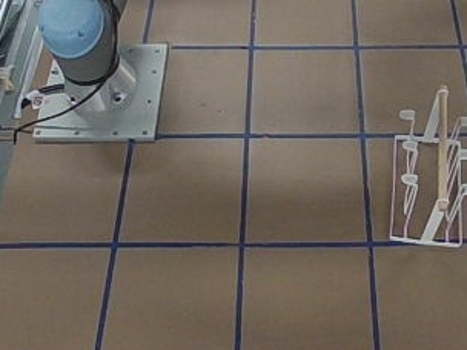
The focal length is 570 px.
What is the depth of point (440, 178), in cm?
92.8
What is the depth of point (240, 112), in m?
1.210
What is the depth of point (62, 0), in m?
1.039
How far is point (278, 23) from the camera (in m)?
1.339
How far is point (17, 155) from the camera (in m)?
1.157
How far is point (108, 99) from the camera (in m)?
1.170
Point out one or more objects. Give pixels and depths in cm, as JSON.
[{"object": "white wire cup rack", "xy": [424, 195], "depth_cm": 110.5}]
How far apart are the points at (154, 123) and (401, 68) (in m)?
0.553
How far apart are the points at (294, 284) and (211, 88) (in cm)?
48.1
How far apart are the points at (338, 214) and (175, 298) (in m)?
0.339
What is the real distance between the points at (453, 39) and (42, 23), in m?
0.868
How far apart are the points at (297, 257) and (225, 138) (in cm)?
29.9
